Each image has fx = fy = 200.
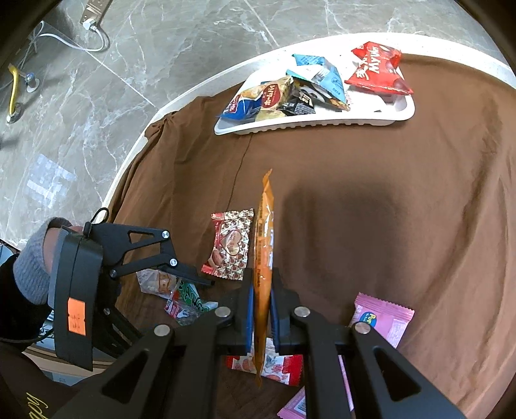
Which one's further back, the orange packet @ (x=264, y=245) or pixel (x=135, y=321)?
pixel (x=135, y=321)
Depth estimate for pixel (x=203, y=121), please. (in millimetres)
approximately 394 mm
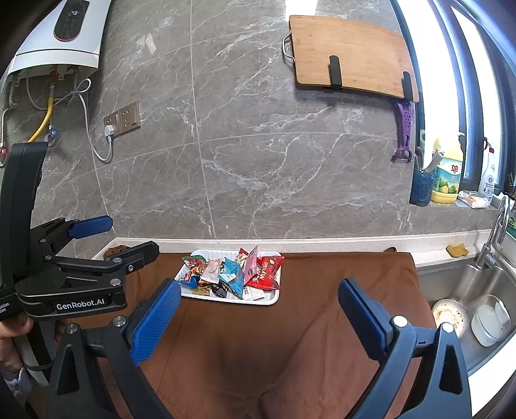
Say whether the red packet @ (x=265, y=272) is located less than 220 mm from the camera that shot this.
no
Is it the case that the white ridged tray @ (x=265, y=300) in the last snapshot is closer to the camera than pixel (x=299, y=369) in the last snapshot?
no
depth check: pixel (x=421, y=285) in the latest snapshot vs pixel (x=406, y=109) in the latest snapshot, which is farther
pixel (x=421, y=285) in the latest snapshot
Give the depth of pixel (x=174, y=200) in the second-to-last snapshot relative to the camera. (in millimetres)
approximately 313 mm
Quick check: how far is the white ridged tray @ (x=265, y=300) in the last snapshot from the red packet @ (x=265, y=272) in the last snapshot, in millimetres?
approximately 69 mm
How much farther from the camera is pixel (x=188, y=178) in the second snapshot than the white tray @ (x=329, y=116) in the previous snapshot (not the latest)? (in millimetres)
363 mm
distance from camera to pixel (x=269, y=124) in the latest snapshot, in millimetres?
approximately 452 mm
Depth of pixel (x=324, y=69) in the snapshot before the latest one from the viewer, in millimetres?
approximately 165 mm
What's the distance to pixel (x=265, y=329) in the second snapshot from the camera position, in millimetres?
approximately 382 mm
